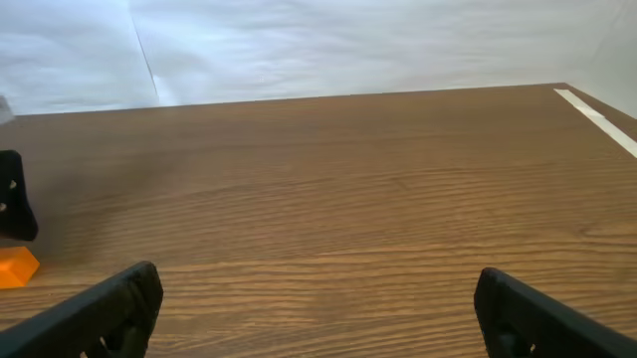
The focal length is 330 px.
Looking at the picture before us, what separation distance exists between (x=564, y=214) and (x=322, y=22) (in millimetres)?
447

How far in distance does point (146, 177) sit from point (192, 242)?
0.151 metres

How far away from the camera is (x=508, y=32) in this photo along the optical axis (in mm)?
587

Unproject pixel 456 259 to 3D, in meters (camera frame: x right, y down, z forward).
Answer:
(0.133, 0.073, 0.311)

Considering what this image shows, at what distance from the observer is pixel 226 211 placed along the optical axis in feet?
1.221

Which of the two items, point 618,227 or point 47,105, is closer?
point 618,227

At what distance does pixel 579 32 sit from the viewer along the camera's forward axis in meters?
0.598

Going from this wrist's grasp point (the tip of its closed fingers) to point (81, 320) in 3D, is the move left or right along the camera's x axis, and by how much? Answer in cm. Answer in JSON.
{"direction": "left", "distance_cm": 5.0}

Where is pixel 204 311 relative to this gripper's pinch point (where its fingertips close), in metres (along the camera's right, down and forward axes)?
(-0.095, 0.078, 0.173)

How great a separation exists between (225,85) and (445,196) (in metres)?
0.431

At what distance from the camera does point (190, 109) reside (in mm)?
594

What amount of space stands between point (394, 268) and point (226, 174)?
247 millimetres

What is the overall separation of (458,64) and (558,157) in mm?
263

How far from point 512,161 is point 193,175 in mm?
429

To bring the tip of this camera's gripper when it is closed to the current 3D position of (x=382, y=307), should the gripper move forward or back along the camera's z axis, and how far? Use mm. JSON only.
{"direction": "forward", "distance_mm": 173}

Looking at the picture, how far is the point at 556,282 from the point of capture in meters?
0.288

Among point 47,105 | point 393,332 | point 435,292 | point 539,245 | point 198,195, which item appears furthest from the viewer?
point 47,105

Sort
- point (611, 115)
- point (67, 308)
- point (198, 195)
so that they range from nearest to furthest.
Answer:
point (67, 308), point (198, 195), point (611, 115)

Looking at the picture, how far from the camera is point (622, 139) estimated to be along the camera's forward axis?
1.576ft

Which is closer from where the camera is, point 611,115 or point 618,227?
point 618,227

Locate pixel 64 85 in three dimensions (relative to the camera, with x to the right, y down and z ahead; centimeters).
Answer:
(-44.5, -17.2, 57.0)

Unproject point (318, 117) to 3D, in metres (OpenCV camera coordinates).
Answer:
(0.002, -0.110, 0.558)

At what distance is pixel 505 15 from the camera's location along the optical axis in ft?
1.864

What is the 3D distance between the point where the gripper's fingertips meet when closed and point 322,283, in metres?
0.202

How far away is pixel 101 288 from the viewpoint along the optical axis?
0.077 meters

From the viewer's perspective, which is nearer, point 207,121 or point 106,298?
point 106,298

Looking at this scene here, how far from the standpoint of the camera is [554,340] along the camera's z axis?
0.069m
